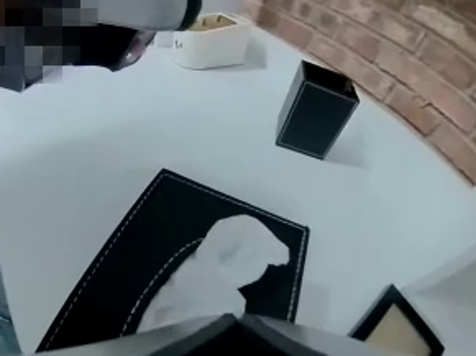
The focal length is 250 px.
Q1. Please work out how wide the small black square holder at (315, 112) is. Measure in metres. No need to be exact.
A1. 0.10

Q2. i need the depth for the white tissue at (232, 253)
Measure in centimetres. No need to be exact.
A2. 14

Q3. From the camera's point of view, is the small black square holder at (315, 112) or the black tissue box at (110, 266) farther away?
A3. small black square holder

